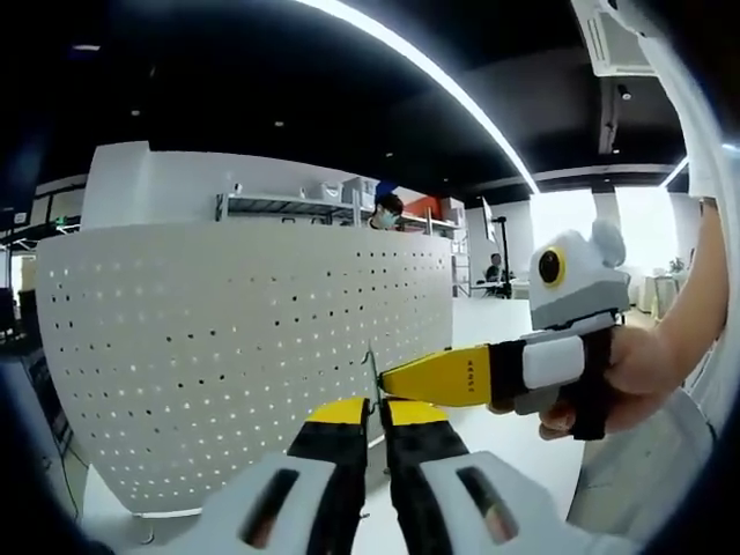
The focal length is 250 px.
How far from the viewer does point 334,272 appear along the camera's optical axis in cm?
32.2

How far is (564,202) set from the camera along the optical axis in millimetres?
4006

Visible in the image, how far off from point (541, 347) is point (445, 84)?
230.6cm

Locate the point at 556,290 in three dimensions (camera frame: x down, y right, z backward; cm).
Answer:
(0.6, 12.6, -13.3)

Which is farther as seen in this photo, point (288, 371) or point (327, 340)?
point (327, 340)

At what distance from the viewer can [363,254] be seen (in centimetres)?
35.6

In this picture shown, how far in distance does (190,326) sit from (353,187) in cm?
289.9

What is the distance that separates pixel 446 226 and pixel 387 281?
4.006 meters

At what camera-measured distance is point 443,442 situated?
2.71 inches

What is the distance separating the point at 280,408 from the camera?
0.858 ft

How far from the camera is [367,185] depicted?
304.7 cm

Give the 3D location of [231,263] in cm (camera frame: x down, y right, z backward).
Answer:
(-2.0, -15.0, -22.9)

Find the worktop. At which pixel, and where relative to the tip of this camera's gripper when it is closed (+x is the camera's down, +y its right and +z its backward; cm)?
(509, 445), offset (23.2, 23.9, -17.9)

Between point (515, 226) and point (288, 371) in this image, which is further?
point (515, 226)

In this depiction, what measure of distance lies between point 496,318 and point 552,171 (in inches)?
173.96

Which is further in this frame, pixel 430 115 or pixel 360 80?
pixel 430 115

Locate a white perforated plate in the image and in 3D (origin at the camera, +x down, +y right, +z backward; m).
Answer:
(243, 359), at (0.085, -0.144, -0.235)

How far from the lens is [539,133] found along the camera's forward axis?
2475 millimetres

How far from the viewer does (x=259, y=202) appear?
7.203 feet
